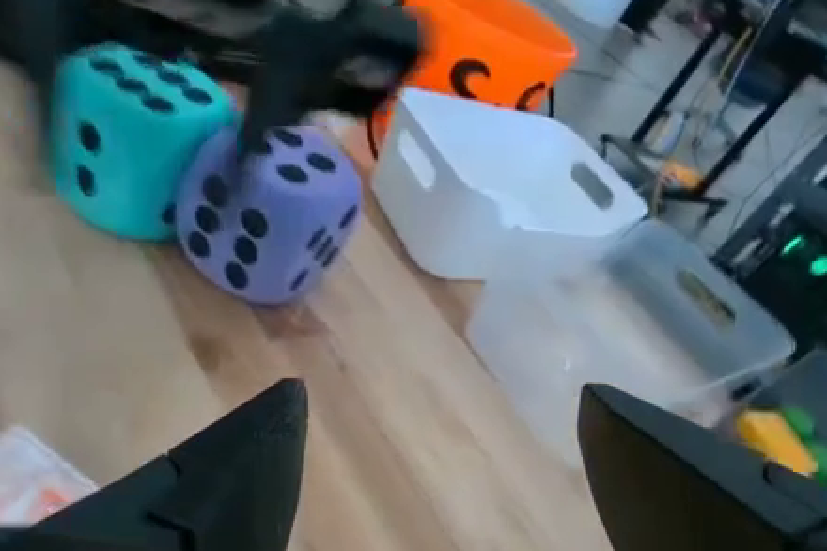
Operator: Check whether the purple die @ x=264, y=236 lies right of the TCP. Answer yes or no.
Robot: No.
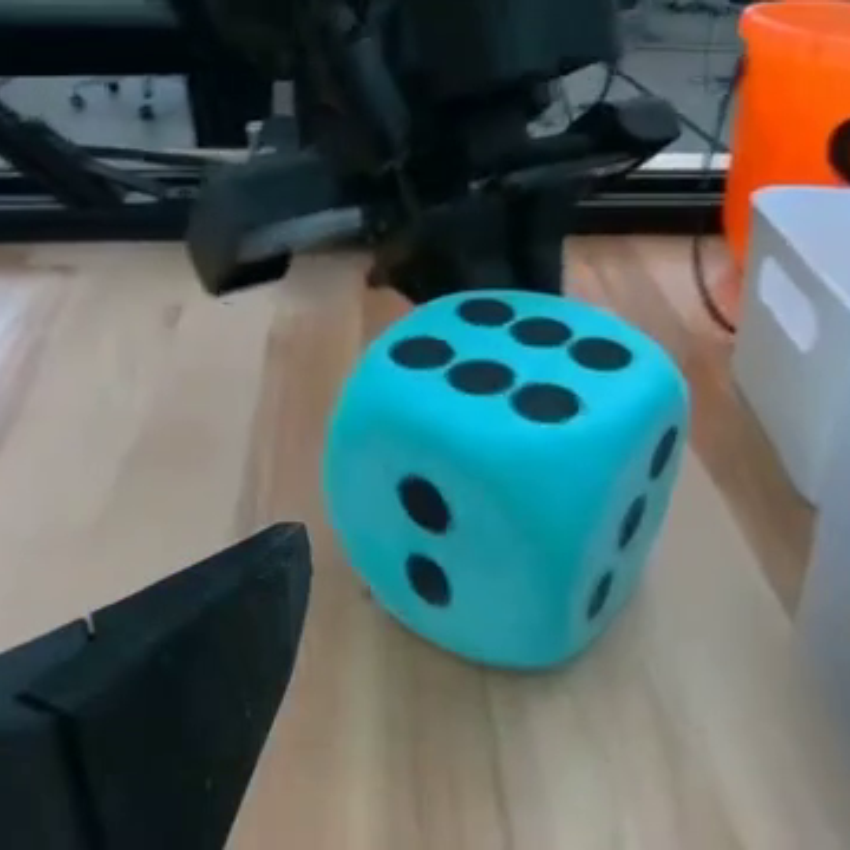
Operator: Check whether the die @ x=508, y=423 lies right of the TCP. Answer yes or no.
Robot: No.
